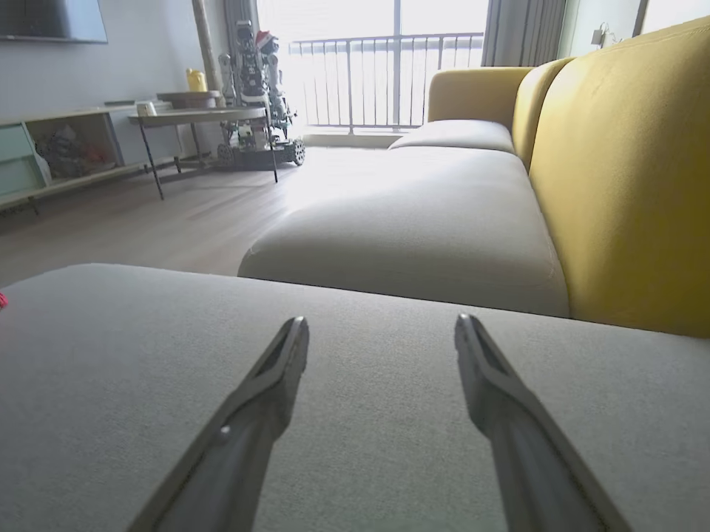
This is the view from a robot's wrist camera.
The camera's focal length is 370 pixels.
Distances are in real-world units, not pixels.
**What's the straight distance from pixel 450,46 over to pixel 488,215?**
11.0ft

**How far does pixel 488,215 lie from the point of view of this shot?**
2.3ft

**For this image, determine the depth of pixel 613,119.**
1.7ft

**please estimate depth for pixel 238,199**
7.4ft

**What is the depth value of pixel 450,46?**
11.2ft

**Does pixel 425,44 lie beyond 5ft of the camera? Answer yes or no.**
Yes

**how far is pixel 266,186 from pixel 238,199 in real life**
1.0ft

